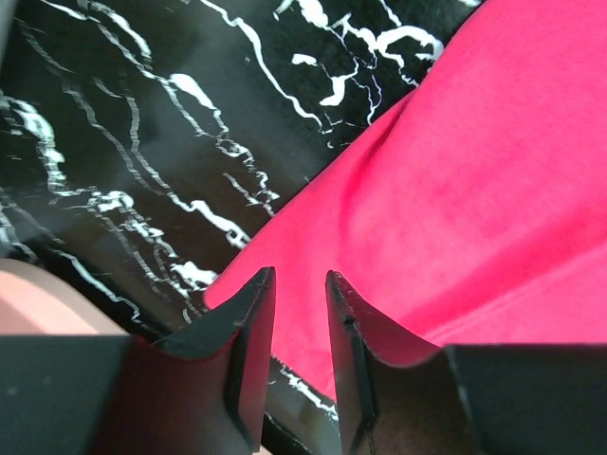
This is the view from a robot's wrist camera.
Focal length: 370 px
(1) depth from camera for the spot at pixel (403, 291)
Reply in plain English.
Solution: It's roughly 20.7 centimeters from the lens.
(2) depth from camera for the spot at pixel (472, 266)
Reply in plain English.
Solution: It's roughly 18.7 centimeters from the lens.
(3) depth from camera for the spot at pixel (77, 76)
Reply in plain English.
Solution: It's roughly 21.2 centimeters from the lens.
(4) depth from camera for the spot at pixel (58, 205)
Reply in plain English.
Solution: It's roughly 27.3 centimeters from the lens.
